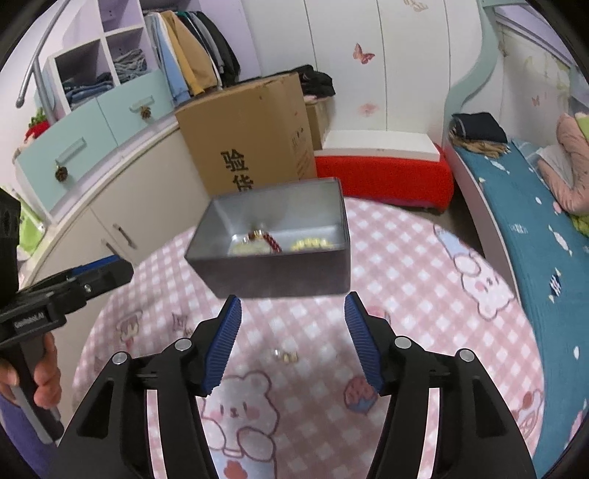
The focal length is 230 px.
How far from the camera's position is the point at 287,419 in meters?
0.142

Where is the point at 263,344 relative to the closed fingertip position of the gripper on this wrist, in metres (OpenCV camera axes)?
(-0.026, 0.053, 0.062)

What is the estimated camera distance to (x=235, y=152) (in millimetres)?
815

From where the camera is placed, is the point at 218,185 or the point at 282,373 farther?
the point at 218,185

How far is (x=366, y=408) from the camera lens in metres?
0.135

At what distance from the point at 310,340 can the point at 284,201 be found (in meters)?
0.147

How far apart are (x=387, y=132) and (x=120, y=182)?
1.400m

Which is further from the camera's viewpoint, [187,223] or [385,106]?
[385,106]

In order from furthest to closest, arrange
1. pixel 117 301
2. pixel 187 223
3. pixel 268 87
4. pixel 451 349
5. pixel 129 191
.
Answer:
pixel 187 223
pixel 129 191
pixel 268 87
pixel 117 301
pixel 451 349

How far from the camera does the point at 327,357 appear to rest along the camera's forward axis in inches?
6.79

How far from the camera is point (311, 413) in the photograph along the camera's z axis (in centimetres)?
14.2

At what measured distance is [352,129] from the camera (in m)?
1.287

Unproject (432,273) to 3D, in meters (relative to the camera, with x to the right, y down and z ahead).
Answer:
(0.145, 0.029, 0.200)

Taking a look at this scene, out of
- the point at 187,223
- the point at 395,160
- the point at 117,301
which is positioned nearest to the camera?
the point at 117,301

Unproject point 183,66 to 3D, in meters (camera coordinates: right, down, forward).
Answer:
(-0.482, -0.801, 0.699)

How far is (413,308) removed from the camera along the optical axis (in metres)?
0.182

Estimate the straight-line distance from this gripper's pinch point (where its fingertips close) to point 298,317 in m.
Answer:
0.081

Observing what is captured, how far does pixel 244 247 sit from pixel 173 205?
750 millimetres

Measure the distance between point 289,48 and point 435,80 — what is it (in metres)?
0.872

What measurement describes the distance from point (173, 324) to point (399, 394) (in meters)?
0.242

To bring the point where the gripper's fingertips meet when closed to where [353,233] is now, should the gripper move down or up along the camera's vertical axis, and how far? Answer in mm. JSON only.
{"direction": "up", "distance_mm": 50}

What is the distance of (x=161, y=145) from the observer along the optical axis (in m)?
0.735

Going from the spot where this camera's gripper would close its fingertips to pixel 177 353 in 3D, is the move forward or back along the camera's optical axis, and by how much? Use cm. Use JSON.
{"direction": "back", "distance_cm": 6.1}

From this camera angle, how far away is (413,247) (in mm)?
227

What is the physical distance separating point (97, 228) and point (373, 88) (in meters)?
1.492

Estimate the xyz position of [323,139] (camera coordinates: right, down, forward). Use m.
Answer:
(0.185, -0.592, 1.168)
